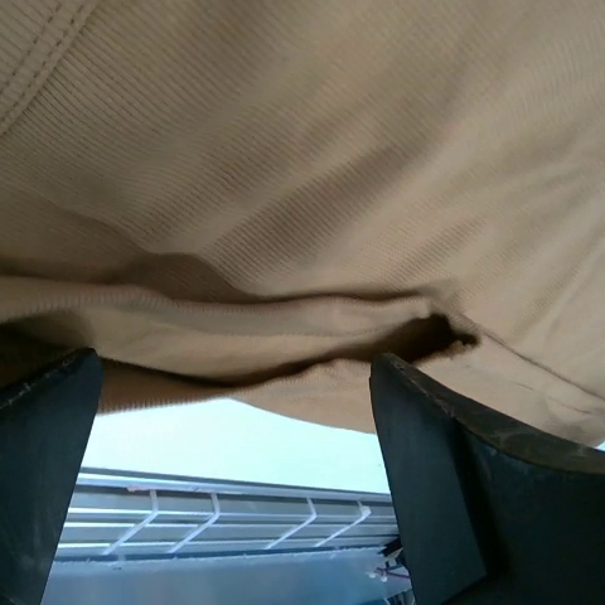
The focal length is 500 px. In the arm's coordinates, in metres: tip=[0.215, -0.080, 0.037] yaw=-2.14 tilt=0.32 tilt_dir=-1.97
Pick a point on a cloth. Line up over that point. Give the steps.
Cloth: pixel (243, 198)
Spot straight below the gripper: (216, 318)
Offset right in the image: about 0.012 m
Offset up in the image: about 0.041 m
Image right, in the arm's axes = (cos(yaw), sin(yaw)) = (cos(-2.14), sin(-2.14)) = (-0.539, -0.842)
Image up, in the arm's axes = (-sin(yaw), cos(yaw)) = (0.842, -0.539)
Move = offset right * image right + offset up * image up = 0.012 * (-0.539, -0.842) + 0.041 * (0.842, -0.539) = (0.028, -0.032) m
Target = tip + move = (0.215, -0.080) + (0.028, -0.032) = (0.243, -0.112) m
Distance to move = sqrt(0.028^2 + (-0.032)^2) = 0.043 m
Lined up before moving (within 0.02 m)? 0.043 >= 0.02, so no
